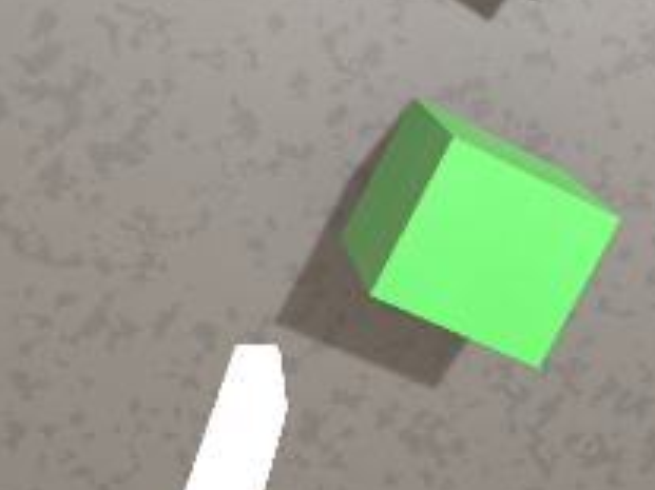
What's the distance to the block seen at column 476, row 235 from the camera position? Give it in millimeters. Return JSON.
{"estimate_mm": 384}
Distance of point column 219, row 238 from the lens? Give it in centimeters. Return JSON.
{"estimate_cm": 43.0}
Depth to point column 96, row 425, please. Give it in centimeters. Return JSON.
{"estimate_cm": 44.1}
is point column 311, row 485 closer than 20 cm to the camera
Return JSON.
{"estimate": false}
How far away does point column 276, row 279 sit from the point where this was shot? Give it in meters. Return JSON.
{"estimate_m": 0.435}
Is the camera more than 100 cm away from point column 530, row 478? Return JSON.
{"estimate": false}
